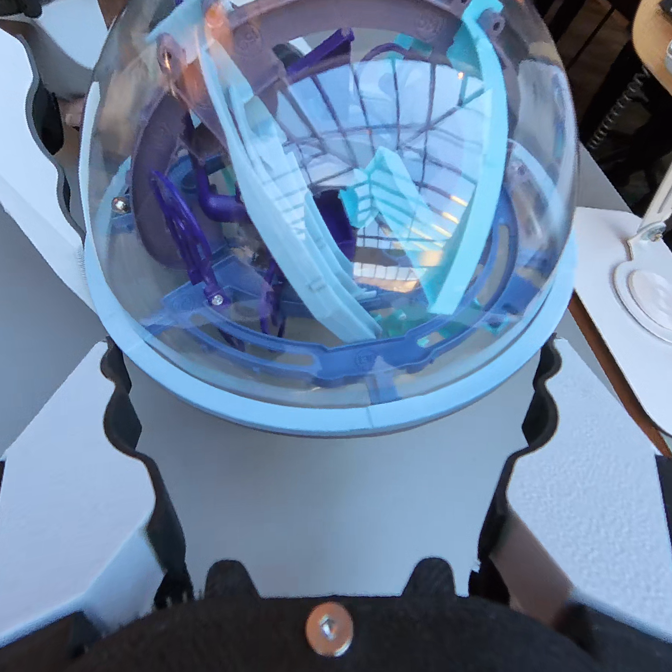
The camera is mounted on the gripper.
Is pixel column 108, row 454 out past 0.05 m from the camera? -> yes
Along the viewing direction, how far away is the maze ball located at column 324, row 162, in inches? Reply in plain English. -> Seen from the camera, the maze ball located at column 324, row 162 lies at a depth of 3.7 in.
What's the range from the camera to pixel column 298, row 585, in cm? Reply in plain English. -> Along the camera's viewing axis, pixel column 298, row 585 is 16.5 cm out.
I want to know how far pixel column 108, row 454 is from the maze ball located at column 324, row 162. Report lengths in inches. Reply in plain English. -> Pixel column 108, row 454 and the maze ball located at column 324, row 162 are 3.1 in apart.
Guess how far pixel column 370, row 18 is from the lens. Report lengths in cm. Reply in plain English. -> The distance from the camera to pixel column 370, row 18 is 9.8 cm.
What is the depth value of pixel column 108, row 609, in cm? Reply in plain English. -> Pixel column 108, row 609 appears at a camera distance of 5.9 cm.
